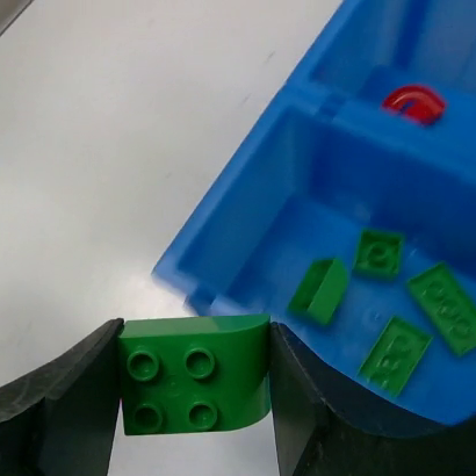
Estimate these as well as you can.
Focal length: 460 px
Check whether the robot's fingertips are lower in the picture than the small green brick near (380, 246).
yes

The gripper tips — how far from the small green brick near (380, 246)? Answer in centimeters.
24.1

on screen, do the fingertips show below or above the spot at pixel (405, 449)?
above

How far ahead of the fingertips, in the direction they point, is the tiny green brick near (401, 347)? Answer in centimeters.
9.2

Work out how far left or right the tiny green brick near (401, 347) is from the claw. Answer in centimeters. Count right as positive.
14.1

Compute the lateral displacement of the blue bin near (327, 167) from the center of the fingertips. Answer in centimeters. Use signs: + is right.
8.7

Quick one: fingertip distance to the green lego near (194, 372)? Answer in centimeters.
2.4

